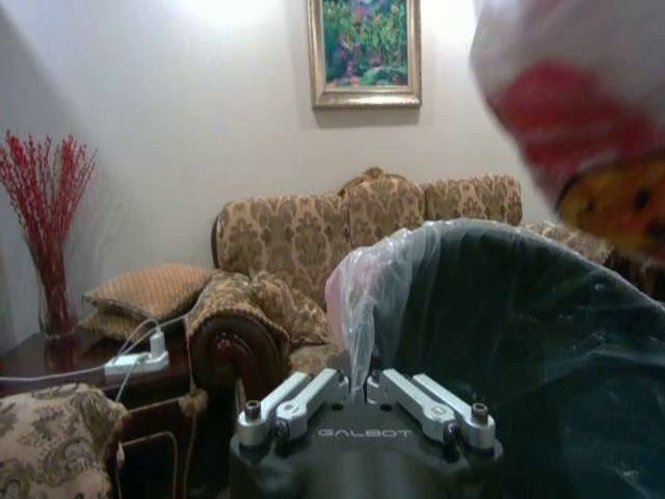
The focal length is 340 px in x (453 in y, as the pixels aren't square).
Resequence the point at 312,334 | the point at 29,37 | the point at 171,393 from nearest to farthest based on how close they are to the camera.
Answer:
the point at 171,393
the point at 312,334
the point at 29,37

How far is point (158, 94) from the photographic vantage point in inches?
73.40

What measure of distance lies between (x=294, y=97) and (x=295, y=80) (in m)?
0.076

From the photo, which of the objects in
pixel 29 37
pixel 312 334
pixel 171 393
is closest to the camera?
pixel 171 393

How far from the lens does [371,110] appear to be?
2.268 metres

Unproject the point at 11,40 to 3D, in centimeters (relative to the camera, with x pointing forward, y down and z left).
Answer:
(165.6, -77.9, 160.4)

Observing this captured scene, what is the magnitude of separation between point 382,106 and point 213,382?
1.711m

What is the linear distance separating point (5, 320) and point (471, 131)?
9.769ft

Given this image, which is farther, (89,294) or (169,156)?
(169,156)

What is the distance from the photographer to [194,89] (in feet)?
6.297

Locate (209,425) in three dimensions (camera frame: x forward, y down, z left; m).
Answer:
(1.263, 0.494, 0.484)

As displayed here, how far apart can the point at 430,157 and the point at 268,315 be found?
157.2 cm

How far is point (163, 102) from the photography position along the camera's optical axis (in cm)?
187.5

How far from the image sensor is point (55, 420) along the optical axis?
66.2 cm

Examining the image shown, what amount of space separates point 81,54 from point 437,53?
2167 millimetres

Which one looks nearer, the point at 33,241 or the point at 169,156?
the point at 33,241

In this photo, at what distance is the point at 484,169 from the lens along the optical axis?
2.566 meters

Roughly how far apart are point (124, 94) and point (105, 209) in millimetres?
482

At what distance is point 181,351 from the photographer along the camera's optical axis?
1270mm

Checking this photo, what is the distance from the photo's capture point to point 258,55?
200.9 centimetres

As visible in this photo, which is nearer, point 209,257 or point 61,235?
point 61,235

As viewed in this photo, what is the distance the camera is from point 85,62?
1751 millimetres

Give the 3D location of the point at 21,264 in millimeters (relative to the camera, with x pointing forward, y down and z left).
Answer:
(1725, 52, 1636)
